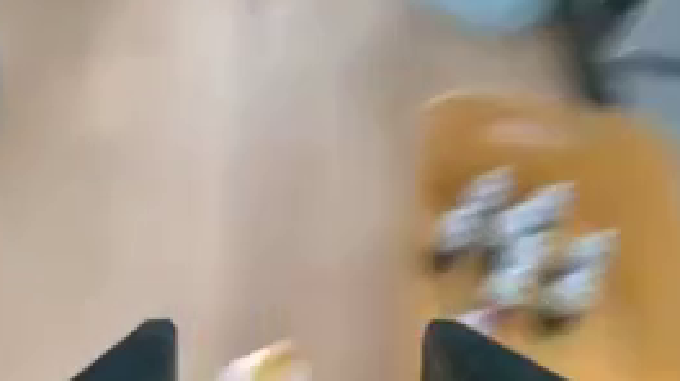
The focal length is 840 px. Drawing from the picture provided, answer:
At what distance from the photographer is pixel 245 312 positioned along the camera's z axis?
1.461 ft

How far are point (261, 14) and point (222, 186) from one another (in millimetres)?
168

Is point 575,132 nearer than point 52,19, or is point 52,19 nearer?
point 575,132

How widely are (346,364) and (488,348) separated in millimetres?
351

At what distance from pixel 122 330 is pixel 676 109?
5.873ft

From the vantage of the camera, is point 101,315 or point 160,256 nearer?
point 101,315

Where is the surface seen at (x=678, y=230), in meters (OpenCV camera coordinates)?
(0.169, 0.021, 0.454)

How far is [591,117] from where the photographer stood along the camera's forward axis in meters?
0.48

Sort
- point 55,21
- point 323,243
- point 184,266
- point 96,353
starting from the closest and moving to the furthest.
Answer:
point 96,353 → point 184,266 → point 323,243 → point 55,21

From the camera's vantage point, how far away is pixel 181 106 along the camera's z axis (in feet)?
1.75

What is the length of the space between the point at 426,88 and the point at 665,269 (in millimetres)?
206

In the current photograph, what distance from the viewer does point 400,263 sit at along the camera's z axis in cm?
49.0

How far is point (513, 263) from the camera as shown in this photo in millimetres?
461

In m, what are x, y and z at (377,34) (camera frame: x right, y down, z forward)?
(0.024, -0.112, 0.620)

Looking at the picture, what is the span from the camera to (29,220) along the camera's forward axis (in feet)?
1.48

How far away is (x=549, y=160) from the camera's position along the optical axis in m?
0.50

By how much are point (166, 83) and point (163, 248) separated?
133 mm

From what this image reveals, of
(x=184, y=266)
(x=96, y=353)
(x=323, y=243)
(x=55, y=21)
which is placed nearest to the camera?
(x=96, y=353)

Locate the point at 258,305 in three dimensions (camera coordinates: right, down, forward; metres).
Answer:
(-0.045, 0.062, 0.451)

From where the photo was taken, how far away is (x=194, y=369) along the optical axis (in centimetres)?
41.7

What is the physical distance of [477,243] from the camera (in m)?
0.50

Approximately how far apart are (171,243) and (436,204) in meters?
0.16

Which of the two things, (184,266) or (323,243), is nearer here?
(184,266)
